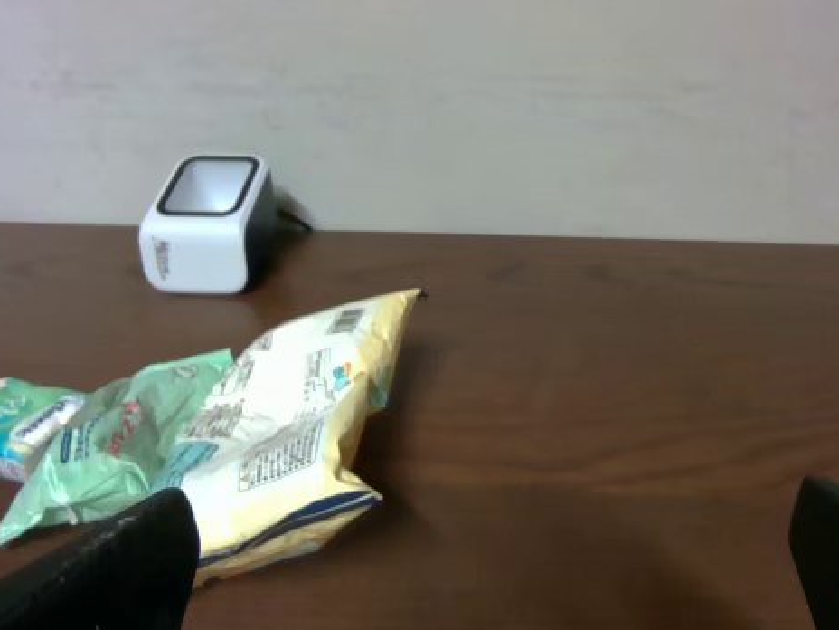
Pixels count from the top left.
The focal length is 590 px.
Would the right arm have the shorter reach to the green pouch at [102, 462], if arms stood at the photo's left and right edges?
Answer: no
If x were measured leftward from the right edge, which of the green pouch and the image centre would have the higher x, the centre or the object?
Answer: the object
